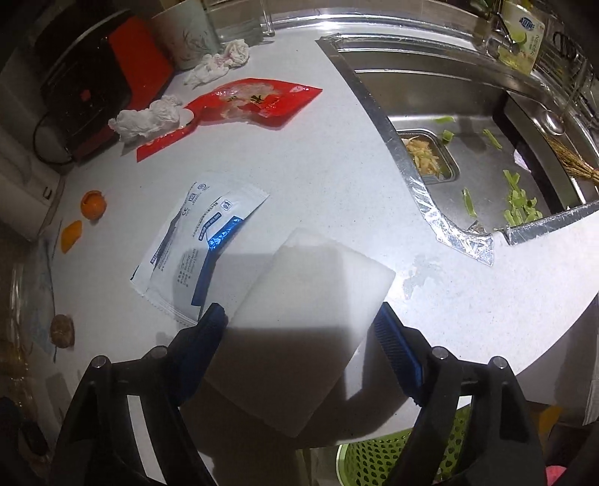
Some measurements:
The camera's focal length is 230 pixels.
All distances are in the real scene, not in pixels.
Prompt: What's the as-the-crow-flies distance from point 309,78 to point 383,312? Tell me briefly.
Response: ~24.8 cm

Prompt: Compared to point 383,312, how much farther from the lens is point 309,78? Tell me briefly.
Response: Roughly 10.6 cm farther from the camera.

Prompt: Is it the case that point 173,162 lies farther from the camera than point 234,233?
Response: Yes

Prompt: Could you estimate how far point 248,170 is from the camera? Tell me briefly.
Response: Estimated at 16.8 cm.

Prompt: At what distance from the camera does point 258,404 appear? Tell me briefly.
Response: It's about 9.3 cm away.

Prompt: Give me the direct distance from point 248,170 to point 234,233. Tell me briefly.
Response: Estimated: 5.3 cm.

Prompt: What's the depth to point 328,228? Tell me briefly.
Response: It's about 14.2 cm away.

